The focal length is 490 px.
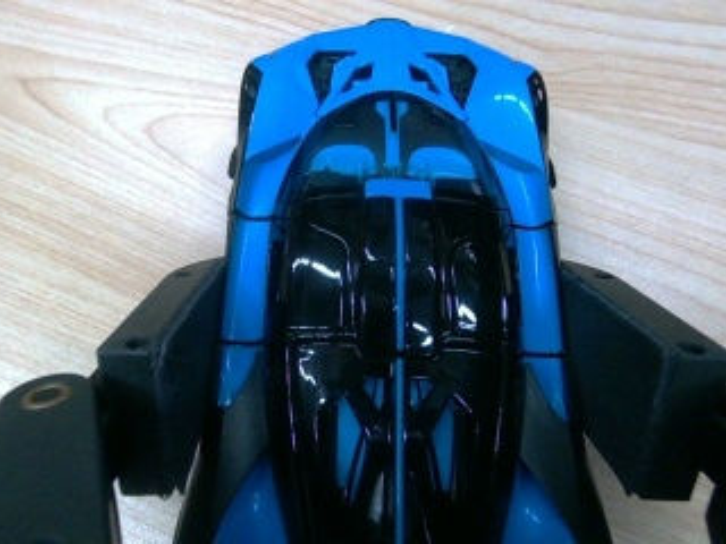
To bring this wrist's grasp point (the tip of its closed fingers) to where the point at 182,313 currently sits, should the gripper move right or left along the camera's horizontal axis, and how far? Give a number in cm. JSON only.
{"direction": "left", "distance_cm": 2.8}

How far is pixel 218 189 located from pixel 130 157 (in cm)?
2.8

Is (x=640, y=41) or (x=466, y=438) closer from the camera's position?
(x=466, y=438)

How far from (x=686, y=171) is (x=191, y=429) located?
12.9 cm

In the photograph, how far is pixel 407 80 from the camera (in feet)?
0.319

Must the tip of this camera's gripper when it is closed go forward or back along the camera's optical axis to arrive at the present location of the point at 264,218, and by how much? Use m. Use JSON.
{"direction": "back", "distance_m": 0.027}

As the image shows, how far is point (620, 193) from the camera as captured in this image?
0.411ft

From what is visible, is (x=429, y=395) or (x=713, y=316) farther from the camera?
(x=713, y=316)

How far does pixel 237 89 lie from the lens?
140 millimetres

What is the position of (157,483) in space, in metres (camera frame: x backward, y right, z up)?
(-0.065, -0.028, -0.029)

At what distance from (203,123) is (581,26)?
11.3 cm

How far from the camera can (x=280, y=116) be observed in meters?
0.092

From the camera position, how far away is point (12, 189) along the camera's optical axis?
12.9 centimetres

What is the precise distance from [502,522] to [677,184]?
99 mm

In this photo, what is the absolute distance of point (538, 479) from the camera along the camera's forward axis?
0.070 m

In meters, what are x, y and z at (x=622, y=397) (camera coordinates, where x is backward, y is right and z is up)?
(-0.071, 0.036, -0.018)

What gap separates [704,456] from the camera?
6.6 centimetres

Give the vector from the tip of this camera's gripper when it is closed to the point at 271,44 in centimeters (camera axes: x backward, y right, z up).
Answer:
(-3.4, -3.0, 7.5)

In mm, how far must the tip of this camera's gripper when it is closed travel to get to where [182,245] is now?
50

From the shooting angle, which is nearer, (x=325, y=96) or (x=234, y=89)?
(x=325, y=96)

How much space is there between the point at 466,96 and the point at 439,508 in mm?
73

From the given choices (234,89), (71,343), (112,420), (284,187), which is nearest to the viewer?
(112,420)

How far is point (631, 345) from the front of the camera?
0.069m

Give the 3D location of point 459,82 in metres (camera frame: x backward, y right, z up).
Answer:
(-0.098, 0.019, 0.037)

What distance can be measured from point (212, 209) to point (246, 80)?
3.9 cm

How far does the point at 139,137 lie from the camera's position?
0.134 m

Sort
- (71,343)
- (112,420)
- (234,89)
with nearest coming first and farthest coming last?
(112,420), (71,343), (234,89)
